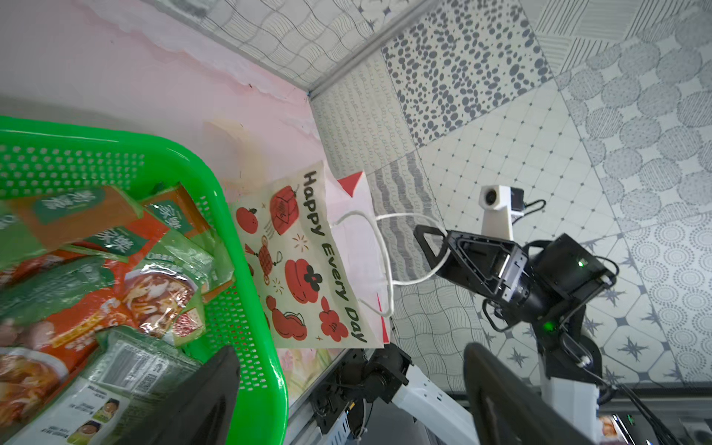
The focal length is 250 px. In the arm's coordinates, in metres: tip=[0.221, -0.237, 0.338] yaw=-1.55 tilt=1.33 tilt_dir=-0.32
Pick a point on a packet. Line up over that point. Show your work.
Packet: at (72, 210)
Where the gripper would land: (108, 402)
Error right in the picture ≈ -0.098 m
Error up in the picture ≈ 0.109 m
Picture right, in the arm's axes = (cos(yaw), sin(yaw)) = (cos(-1.55), sin(-1.55)) = (0.021, -1.000)
Picture up, in the arm's axes = (-sin(yaw), cos(yaw)) = (1.000, 0.021)
Move = error right × picture right + error up × picture up = -0.098 × (0.021, -1.000) + 0.109 × (1.000, 0.021) = (0.107, 0.100) m
Target = tip + move = (0.221, -0.237) + (0.107, 0.100) = (0.328, -0.137) m
Distance to move = √(0.107² + 0.100²) = 0.146 m
Lined up before the move (within 0.02 m)? 0.146 ≥ 0.02, so no
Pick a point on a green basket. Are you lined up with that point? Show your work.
Green basket: at (55, 158)
Where the gripper would land: (108, 402)
Error right in the picture ≈ -0.133 m
Error up in the picture ≈ 0.164 m
Picture right, in the arm's axes = (cos(yaw), sin(yaw)) = (cos(-1.55), sin(-1.55)) = (0.021, -1.000)
Picture up, in the arm's axes = (-sin(yaw), cos(yaw)) = (1.000, 0.021)
Move = error right × picture right + error up × picture up = -0.133 × (0.021, -1.000) + 0.164 × (1.000, 0.021) = (0.161, 0.136) m
Target = tip + move = (0.221, -0.237) + (0.161, 0.136) = (0.382, -0.101) m
Distance to move = √(0.161² + 0.136²) = 0.211 m
Lined up (within 0.02 m)? 0.211 ≥ 0.02, so no
